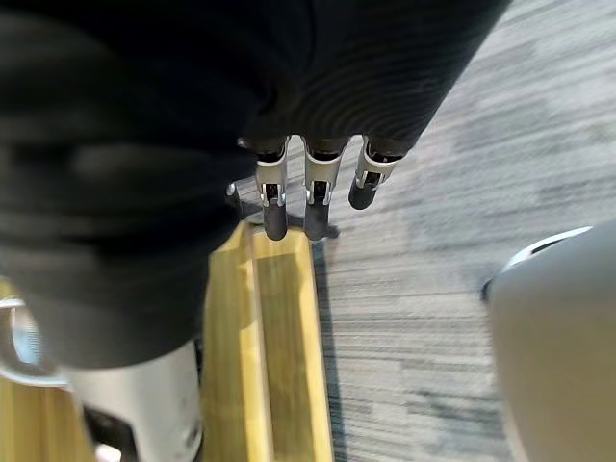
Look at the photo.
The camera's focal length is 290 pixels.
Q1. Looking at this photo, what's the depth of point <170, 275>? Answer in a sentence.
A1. The depth is 5.6cm.

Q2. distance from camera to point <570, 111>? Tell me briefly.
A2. Depth: 40.7cm.

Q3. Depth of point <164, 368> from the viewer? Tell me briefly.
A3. Depth: 6.4cm.

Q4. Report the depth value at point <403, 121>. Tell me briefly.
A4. 7.5cm, roughly.

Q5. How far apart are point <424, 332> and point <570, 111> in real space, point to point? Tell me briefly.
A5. roughly 40.4cm

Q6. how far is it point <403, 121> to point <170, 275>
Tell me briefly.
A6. Just about 6.7cm.

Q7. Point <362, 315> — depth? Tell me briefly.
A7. 58.8cm.

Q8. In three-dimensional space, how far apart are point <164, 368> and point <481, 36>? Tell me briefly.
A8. Just about 9.4cm.

